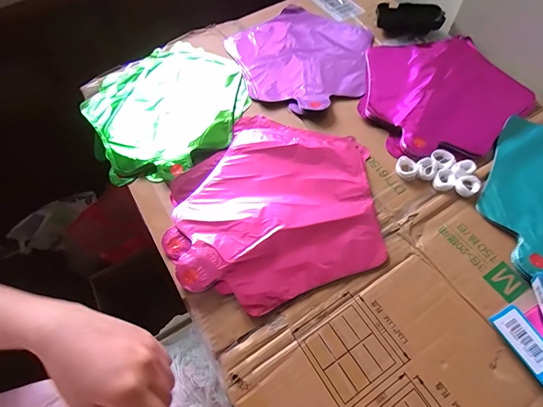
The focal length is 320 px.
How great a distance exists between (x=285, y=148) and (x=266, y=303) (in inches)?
8.01

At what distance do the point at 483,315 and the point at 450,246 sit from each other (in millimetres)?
75

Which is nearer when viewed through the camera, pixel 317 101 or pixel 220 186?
pixel 220 186

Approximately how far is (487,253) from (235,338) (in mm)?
288

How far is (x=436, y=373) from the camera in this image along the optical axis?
0.982ft

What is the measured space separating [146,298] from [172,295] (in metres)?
0.07

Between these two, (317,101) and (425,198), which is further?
(317,101)

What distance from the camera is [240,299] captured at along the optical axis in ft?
1.09

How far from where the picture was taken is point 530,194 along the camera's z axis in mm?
381

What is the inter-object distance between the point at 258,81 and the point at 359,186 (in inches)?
9.41

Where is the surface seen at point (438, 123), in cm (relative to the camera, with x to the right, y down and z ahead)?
(22.8, -10.9, 43.9)

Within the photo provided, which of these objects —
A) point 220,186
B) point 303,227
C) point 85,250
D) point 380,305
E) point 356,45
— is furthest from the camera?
point 85,250

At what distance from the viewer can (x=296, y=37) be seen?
555mm

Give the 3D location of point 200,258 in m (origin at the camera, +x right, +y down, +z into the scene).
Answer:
(-0.078, 0.061, 0.354)

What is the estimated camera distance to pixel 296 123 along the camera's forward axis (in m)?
0.46

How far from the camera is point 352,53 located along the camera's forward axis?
0.53 m

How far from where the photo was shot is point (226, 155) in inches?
17.05

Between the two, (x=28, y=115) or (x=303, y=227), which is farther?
(x=28, y=115)

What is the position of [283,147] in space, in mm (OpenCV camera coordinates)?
(16, -76, 432)

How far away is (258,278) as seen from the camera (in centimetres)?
34.3

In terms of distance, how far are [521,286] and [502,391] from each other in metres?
0.11

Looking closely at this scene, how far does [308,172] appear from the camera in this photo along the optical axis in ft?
1.35

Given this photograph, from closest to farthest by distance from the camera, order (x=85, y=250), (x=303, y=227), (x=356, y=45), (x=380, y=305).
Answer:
1. (x=380, y=305)
2. (x=303, y=227)
3. (x=356, y=45)
4. (x=85, y=250)
